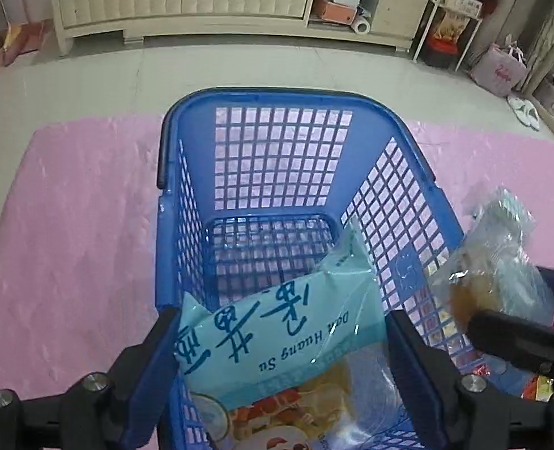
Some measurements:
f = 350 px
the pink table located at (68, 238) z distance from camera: 283mm
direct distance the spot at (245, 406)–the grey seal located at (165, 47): Grey seal not visible
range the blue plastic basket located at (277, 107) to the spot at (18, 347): 288mm
